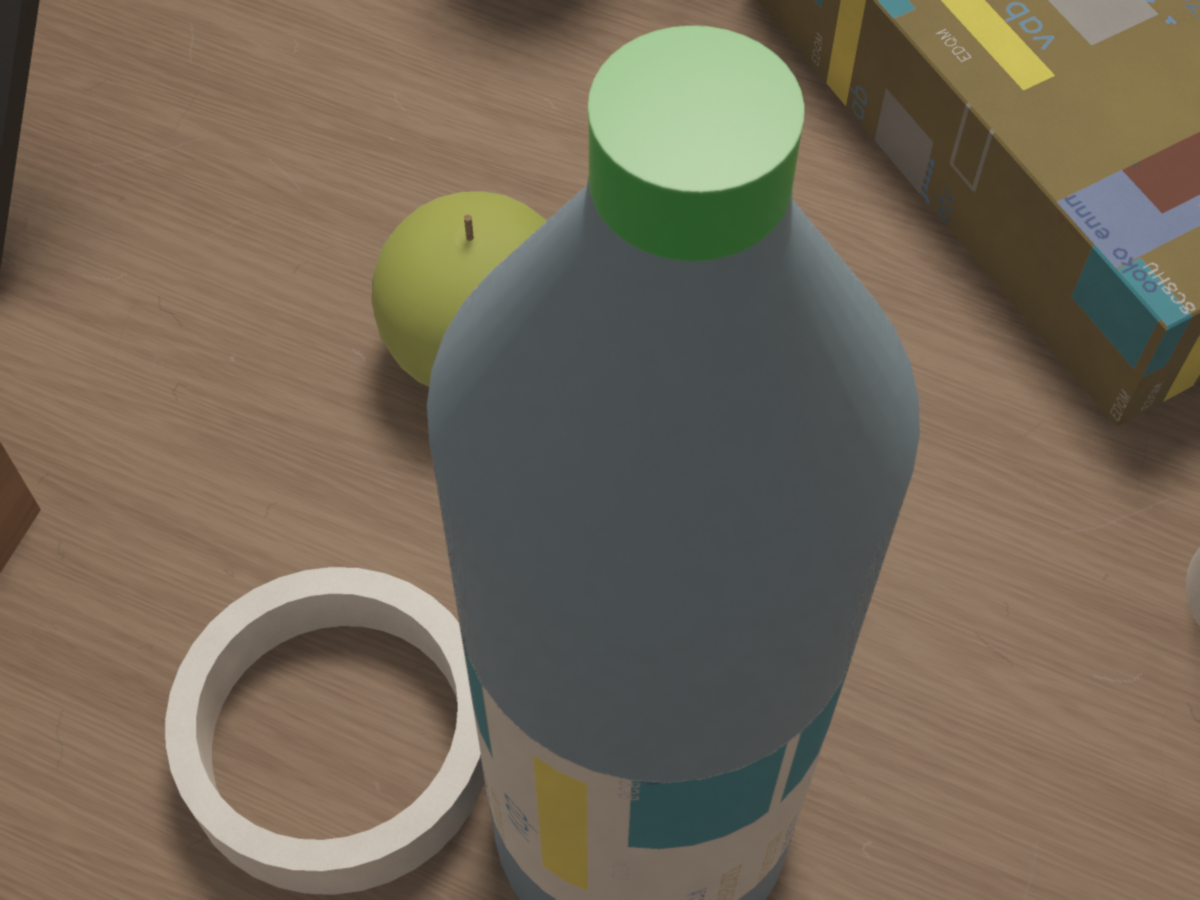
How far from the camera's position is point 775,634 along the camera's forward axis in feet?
0.969

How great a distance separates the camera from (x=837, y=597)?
0.979 feet

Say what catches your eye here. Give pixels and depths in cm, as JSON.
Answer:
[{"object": "bottle", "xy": [667, 489], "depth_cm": 27.0}]

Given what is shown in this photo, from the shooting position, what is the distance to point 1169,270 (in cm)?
53.4

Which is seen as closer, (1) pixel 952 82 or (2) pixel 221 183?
(1) pixel 952 82

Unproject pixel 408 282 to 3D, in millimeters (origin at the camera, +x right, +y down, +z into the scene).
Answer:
(-60, -52, 535)

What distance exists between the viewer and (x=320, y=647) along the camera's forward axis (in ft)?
1.751

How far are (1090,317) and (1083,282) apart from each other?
0.50 inches

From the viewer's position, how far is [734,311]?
25.4 cm

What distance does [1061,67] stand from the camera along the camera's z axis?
0.575 metres

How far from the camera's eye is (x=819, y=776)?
1.684 ft

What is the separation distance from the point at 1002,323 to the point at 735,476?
0.350m

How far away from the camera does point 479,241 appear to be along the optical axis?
53.4 cm

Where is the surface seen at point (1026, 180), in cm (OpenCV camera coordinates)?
(13.8, -8.7, 55.6)

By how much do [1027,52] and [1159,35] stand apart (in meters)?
0.047

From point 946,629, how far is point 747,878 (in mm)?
131

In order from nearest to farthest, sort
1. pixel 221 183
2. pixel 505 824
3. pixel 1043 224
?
pixel 505 824
pixel 1043 224
pixel 221 183

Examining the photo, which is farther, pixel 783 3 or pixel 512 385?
pixel 783 3
